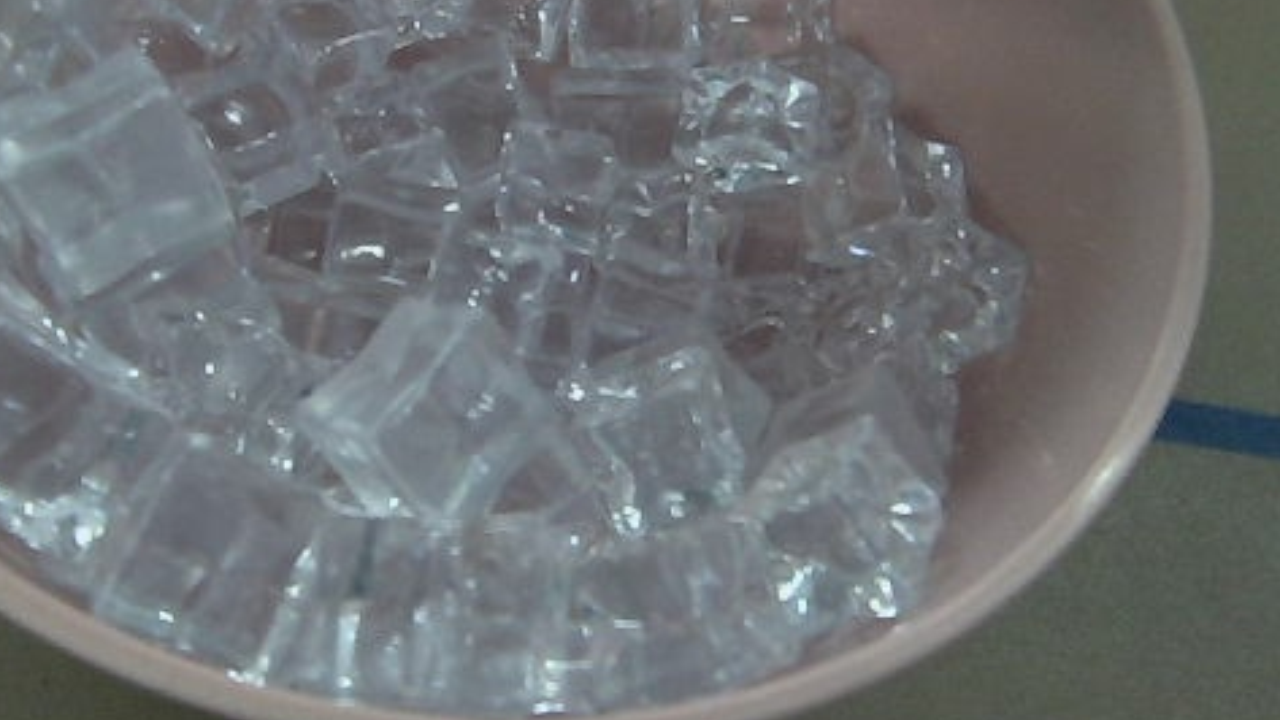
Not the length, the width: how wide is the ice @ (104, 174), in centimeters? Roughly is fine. Around 3 centimeters across.
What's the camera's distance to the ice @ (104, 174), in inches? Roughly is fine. The camera is 7 inches from the ice @ (104, 174).
